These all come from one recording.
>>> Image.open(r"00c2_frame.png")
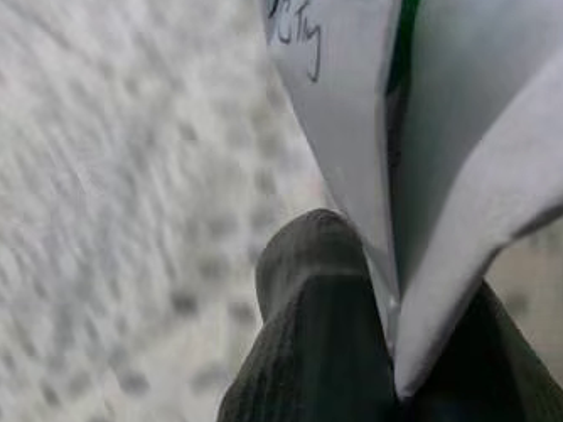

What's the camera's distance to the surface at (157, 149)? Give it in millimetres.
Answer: 220 mm
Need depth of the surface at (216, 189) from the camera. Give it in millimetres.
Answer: 204 mm
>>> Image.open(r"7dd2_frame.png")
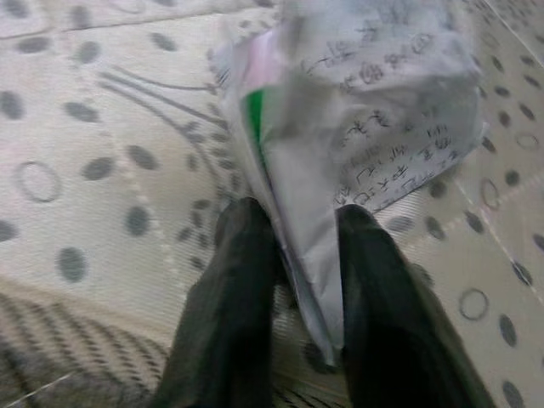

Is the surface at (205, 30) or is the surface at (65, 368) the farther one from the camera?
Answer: the surface at (205, 30)
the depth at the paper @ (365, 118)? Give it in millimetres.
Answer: 94 mm
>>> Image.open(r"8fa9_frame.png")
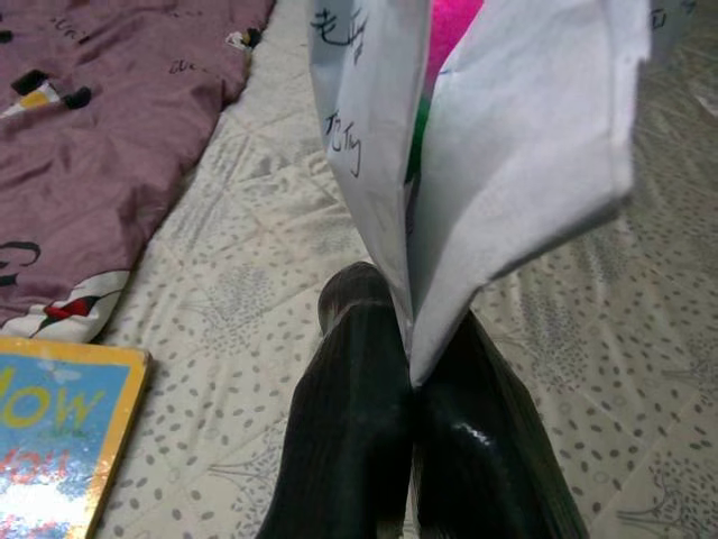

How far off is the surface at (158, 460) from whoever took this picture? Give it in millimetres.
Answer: 348 mm
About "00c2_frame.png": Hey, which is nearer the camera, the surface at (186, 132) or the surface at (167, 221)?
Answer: the surface at (167, 221)
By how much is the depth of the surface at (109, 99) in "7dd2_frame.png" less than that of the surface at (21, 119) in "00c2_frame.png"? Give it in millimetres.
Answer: 144 mm
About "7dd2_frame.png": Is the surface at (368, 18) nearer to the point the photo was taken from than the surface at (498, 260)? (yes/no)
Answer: yes
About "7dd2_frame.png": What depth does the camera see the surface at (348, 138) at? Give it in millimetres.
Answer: 94 mm
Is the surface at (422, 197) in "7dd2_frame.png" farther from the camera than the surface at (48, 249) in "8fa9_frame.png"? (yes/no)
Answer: no
